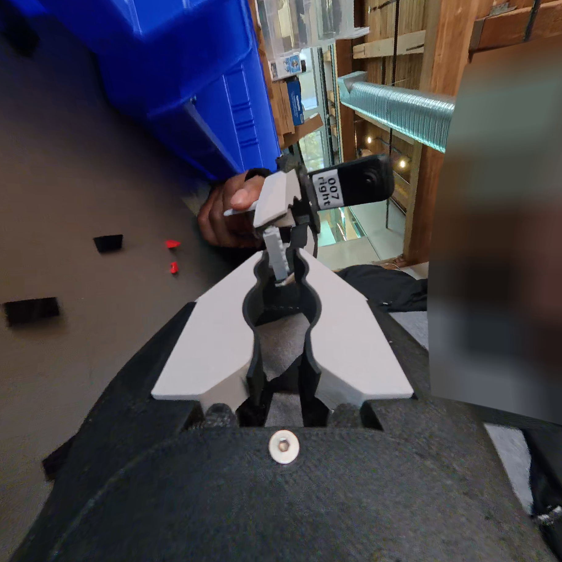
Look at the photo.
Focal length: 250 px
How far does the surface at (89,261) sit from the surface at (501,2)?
approximately 437.7cm
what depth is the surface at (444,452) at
approximately 5.3cm
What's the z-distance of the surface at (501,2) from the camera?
approximately 249.0cm
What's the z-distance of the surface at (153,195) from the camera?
approximately 20.1cm
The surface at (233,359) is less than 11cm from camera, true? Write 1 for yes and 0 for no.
1
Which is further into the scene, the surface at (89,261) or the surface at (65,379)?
the surface at (89,261)
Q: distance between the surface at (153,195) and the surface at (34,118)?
approximately 8.7cm
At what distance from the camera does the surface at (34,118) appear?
approximately 11.6cm
